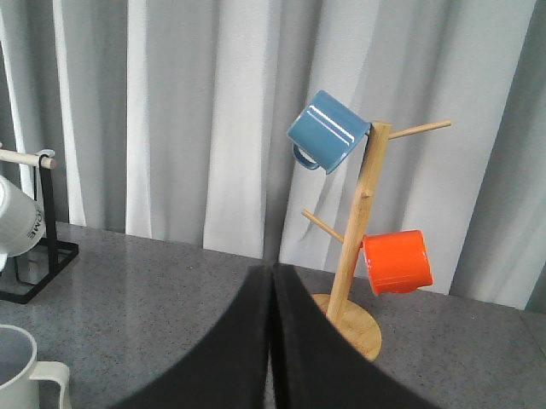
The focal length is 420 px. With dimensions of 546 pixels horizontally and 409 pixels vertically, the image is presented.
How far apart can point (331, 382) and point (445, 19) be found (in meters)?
0.595

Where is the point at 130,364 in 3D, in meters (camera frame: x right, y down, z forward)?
(-0.158, 0.193, 0.481)

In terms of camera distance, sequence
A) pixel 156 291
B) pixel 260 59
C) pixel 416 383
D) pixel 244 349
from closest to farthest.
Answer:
pixel 244 349
pixel 416 383
pixel 260 59
pixel 156 291

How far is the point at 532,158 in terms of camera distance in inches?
22.90

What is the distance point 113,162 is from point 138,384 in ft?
1.261

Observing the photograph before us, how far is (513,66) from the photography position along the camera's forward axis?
52.1 centimetres

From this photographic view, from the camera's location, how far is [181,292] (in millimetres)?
606

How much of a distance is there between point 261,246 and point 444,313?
11.89 inches

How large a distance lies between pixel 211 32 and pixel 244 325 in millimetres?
599

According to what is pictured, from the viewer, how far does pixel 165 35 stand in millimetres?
585

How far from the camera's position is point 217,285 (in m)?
0.634

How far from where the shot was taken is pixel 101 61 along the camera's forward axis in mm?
642

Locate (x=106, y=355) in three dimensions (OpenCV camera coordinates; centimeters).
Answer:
(-18.8, 18.5, 48.6)

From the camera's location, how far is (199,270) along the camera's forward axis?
2.170ft

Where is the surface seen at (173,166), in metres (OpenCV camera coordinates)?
(-0.159, -0.046, 0.691)

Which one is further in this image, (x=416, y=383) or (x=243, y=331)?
(x=416, y=383)

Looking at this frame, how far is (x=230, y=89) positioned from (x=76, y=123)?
0.822 feet

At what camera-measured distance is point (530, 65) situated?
55.2 centimetres

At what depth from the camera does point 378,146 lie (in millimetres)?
455

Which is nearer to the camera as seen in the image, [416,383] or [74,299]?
[416,383]

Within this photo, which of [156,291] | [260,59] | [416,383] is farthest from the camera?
[156,291]

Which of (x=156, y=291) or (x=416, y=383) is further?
(x=156, y=291)

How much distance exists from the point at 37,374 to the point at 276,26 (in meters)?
0.457
